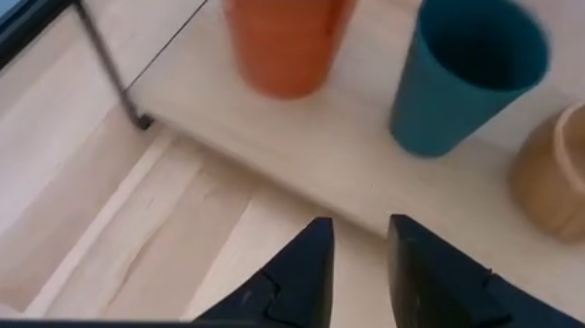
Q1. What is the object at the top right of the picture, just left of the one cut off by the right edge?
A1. A teal cup

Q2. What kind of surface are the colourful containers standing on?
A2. A pale, wood-like shelf or board

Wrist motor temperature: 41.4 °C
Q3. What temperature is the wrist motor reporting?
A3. The wrist motor is reporting 41.4 °C.

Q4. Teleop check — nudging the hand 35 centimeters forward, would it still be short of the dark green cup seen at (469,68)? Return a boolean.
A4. False

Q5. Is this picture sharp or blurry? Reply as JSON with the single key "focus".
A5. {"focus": "blurry"}

